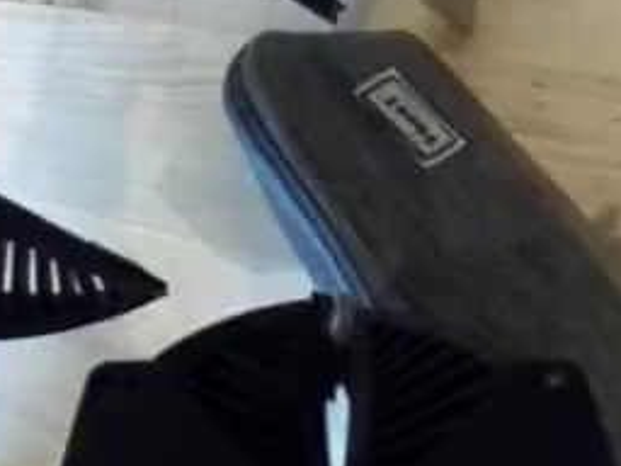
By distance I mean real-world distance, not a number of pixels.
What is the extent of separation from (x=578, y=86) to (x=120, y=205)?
212 millimetres

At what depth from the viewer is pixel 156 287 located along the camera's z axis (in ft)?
0.91

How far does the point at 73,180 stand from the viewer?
425mm

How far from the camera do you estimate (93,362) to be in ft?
1.41

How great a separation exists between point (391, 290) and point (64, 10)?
25.8 cm

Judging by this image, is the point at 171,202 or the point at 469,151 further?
the point at 171,202

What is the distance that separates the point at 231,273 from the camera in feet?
1.27

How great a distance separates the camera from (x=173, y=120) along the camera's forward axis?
15.51 inches

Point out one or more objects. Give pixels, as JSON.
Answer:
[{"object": "bag", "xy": [488, 231]}]

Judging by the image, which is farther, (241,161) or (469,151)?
(241,161)

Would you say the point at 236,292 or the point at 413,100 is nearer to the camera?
the point at 413,100

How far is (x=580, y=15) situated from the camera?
309mm

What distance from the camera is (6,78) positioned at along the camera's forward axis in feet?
1.44

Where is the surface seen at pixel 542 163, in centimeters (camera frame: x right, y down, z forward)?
(8.3, -2.5, 31.9)

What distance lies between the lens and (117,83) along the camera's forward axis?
1.334ft

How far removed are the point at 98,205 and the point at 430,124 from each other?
198 mm

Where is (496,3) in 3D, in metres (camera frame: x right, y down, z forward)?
(0.067, -0.083, 0.322)

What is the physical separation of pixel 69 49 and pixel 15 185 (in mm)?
74
